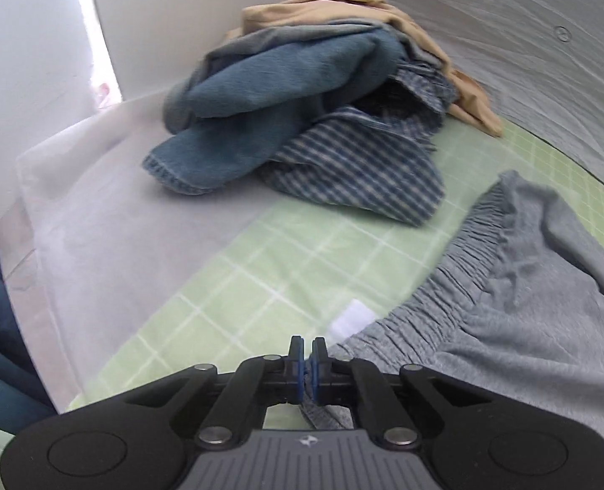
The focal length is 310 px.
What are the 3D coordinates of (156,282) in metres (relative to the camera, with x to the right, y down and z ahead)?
(-0.118, 0.029, 0.235)

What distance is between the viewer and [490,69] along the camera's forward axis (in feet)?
1.404

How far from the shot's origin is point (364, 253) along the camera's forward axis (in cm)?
25.2

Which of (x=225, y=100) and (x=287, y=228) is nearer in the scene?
(x=225, y=100)

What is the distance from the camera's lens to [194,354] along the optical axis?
0.197 m

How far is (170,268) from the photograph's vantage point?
243 millimetres

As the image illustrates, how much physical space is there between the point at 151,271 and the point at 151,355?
0.243 ft

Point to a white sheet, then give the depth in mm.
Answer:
(110, 232), 270 mm

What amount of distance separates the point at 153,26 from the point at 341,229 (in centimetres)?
41.1

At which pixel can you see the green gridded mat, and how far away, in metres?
[266,258], 0.248 metres

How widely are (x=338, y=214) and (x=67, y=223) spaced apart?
0.977 feet

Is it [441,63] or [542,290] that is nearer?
[542,290]

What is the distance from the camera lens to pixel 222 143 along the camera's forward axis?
28.2 centimetres

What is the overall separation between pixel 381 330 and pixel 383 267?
0.063 metres

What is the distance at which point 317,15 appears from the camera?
0.815ft

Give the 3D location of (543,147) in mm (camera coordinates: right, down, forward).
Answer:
(408, -177, 399)

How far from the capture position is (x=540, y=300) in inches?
7.93

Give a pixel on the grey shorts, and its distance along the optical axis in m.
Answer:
[531,343], 0.173 m

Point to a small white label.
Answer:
(349, 322)

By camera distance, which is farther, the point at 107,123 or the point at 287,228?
the point at 107,123

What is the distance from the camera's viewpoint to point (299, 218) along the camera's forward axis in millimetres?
276
